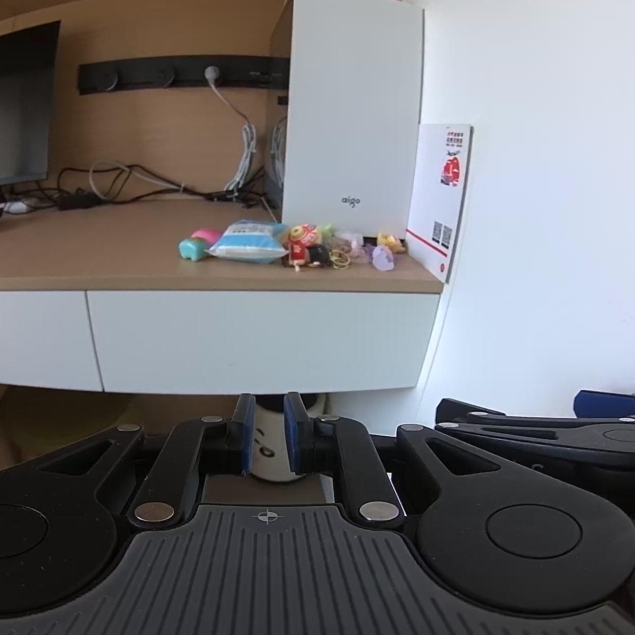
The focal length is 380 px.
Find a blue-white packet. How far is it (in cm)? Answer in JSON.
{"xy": [247, 240], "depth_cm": 46.8}
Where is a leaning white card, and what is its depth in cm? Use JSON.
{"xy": [441, 197], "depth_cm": 46.8}
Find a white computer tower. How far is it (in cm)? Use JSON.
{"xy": [348, 110], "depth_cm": 49.6}
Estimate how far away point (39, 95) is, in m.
0.682
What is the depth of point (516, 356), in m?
0.334
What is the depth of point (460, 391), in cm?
43.4
